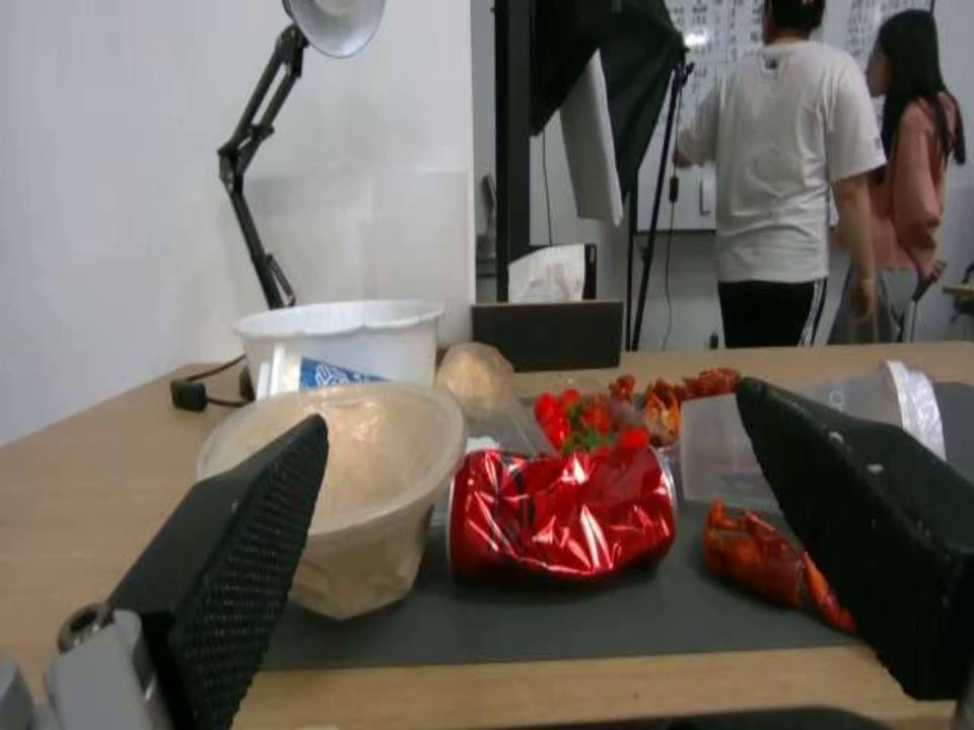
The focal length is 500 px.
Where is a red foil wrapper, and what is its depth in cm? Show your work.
Location: (559, 512)
Edges: (450, 520), (675, 510)
Span in the image = sqrt((675 - 450)^2 + (520 - 510)^2) = 225 px
Physical span ≈ 12.8 cm
Distance from the camera = focal length * physical span / span in the image = 500 * 12.8 / 225 = 28.4 cm
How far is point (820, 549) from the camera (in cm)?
9.1
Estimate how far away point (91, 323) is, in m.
0.832
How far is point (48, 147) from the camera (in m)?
0.785
